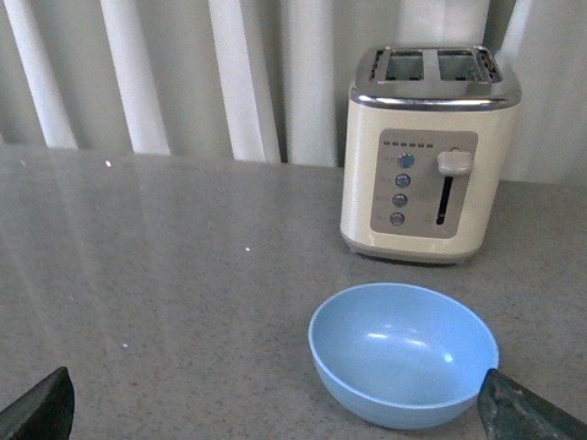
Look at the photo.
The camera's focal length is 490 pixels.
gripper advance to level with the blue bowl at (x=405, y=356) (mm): 255
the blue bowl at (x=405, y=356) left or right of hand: right
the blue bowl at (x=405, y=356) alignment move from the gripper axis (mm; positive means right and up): 148, -195
